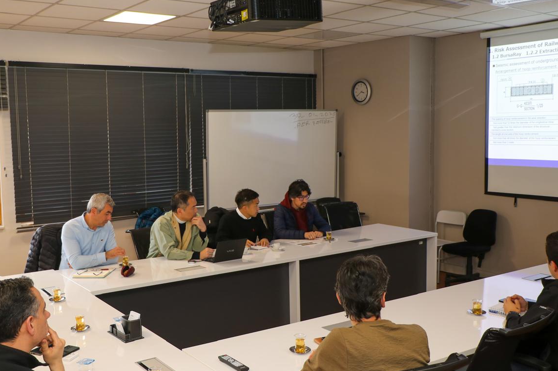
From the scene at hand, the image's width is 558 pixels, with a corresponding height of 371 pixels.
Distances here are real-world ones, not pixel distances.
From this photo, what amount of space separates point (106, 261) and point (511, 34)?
473cm

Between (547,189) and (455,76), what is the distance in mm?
1642

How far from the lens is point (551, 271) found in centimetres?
293

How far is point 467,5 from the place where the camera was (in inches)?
189

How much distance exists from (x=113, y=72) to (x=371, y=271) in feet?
15.5

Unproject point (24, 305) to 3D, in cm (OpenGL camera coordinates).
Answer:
(-83, -39, -176)

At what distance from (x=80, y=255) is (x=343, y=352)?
265 cm

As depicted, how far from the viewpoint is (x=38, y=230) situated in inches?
169

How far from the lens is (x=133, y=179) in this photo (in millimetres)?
6191

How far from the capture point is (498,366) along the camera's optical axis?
2.45 meters

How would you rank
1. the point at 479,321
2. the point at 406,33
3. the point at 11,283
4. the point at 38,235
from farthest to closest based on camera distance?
the point at 406,33, the point at 38,235, the point at 479,321, the point at 11,283

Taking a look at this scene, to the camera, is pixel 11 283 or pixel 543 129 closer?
pixel 11 283

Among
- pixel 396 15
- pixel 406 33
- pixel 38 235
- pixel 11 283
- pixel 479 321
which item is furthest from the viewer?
pixel 406 33

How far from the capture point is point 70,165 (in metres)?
5.76

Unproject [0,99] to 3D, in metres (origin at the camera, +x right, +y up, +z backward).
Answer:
(-2.75, 0.85, -5.30)

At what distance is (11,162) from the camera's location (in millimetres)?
5425

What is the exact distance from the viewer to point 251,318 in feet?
13.9

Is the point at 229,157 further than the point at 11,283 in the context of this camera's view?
Yes

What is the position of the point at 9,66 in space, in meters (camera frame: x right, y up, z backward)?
(-2.68, 1.18, -5.33)

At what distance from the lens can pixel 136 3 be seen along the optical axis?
436cm

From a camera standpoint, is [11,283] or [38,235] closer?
[11,283]

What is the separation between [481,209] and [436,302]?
3.37 metres

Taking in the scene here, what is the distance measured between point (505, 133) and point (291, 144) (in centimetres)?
245
